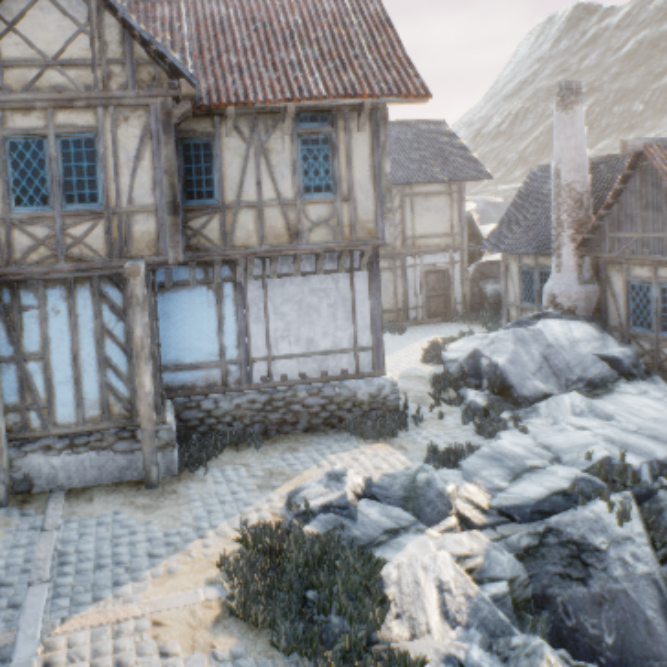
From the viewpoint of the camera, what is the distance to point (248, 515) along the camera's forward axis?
9.74m

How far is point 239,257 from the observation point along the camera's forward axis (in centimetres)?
1194

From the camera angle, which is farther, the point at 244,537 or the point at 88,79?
the point at 88,79

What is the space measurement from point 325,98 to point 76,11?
4.94 meters

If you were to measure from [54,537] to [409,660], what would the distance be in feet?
18.4

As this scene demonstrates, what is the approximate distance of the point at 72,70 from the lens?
9.26 metres

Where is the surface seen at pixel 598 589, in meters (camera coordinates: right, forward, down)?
(3.23, 8.42, 3.11)

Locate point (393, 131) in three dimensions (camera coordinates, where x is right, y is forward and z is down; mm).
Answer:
(2603, 26022, -9220)

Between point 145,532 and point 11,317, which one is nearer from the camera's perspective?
point 145,532

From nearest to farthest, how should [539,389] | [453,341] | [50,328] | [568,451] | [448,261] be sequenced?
1. [50,328]
2. [568,451]
3. [539,389]
4. [453,341]
5. [448,261]

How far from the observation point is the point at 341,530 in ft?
28.5

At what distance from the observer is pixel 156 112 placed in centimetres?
974

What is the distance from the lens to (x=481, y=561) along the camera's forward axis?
26.8 feet

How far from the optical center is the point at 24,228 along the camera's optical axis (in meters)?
9.50

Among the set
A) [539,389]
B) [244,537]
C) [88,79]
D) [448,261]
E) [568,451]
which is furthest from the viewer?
[448,261]

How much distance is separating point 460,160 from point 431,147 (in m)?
1.37

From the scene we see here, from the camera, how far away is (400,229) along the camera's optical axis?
24330 millimetres

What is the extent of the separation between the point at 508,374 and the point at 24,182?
11118mm

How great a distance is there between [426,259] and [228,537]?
17897mm

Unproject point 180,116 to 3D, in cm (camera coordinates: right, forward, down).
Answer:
(-291, 1040, -413)

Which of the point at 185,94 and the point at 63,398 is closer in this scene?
the point at 185,94

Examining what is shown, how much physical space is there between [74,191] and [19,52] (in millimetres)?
2571

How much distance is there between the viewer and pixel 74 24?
913 centimetres
